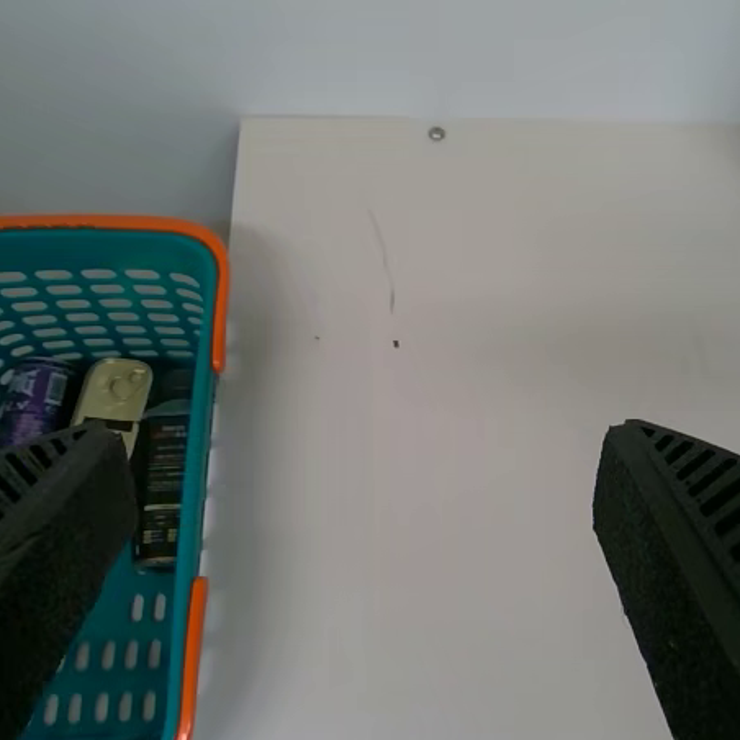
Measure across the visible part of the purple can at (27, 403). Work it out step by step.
Actual size ≈ 4.8 cm
Edge pixels: (4, 399), (61, 411)
Size in pixels = sqrt((61 - 4)^2 + (411 - 399)^2) = 58 px
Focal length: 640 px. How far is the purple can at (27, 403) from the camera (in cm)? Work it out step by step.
Distance = focal length * actual size / size in pixels = 640 * 4.8 / 58 = 53.0 cm
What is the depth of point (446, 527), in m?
0.419
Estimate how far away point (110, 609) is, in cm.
51.7
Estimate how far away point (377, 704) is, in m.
0.374
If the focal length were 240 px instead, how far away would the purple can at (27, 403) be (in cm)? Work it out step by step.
Distance = focal length * actual size / size in pixels = 240 * 4.8 / 58 = 19.9 cm
